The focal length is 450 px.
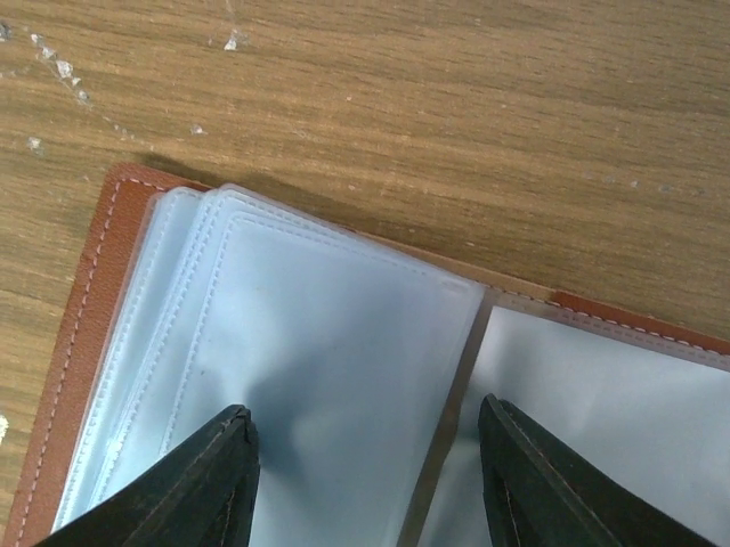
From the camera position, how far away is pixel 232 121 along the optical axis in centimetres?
10.4

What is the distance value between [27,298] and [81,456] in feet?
0.133

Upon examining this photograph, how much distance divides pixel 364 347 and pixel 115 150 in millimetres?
76

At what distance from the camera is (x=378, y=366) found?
0.096 m

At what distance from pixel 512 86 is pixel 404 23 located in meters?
0.028

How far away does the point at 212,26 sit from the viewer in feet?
0.341

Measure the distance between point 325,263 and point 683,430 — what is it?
0.084m

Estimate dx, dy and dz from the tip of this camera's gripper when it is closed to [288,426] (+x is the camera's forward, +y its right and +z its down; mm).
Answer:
(2, -18, 0)

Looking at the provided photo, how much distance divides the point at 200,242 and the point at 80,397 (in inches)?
1.99

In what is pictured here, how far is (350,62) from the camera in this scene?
0.101 meters

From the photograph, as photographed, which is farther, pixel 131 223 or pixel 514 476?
pixel 131 223

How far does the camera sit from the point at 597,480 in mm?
61

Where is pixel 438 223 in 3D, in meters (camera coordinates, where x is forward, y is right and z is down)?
(0.100, 0.016, -0.011)

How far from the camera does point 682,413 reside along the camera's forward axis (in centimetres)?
9.4

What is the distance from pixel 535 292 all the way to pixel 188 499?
7.6 cm

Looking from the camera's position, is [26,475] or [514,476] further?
[26,475]

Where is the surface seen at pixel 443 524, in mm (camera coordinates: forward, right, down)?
(98, 17, 55)

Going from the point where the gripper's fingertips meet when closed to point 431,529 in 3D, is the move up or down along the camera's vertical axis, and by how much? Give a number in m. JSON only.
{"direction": "down", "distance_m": 0.023}

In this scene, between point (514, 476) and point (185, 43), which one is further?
point (185, 43)

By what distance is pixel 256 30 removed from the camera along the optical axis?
0.103 meters

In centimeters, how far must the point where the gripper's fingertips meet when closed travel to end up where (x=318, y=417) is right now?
1.1

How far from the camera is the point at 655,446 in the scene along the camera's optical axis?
9.5 centimetres

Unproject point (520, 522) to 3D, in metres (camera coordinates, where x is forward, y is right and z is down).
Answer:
(0.080, 0.028, 0.045)

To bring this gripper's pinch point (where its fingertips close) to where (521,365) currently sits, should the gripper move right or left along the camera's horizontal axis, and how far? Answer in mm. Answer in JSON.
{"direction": "right", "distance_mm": 33}

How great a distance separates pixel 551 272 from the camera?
0.098 m
